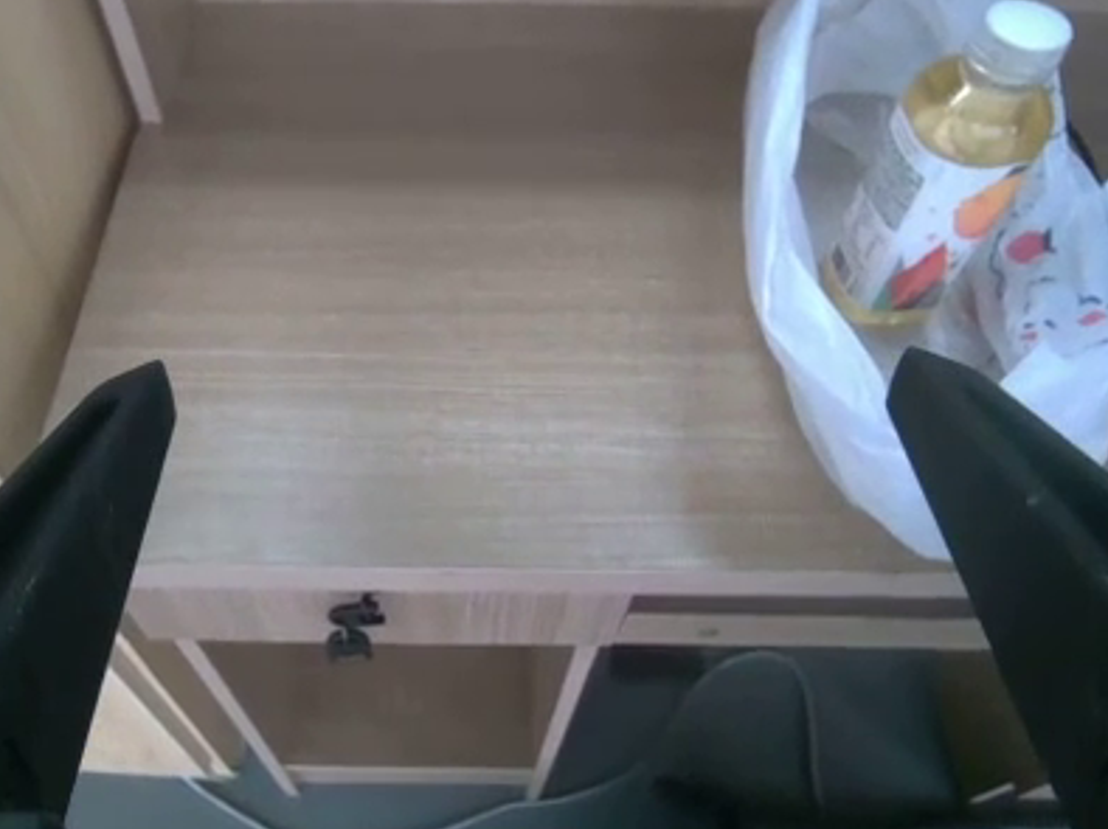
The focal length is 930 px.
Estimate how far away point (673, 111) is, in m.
0.641
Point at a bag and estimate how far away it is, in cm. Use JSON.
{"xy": [881, 4], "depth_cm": 53.7}
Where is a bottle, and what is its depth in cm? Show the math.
Pixel: (968, 130)
Edge pixels: (888, 128), (1013, 199)
Span in the image = sqrt((1013 - 888)^2 + (199 - 128)^2) = 144 px
Physical span ≈ 6.9 cm
Distance from the camera = focal length * physical span / span in the image = 930 * 6.9 / 144 = 44.6 cm
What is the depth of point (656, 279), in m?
0.553
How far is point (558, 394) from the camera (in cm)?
50.2
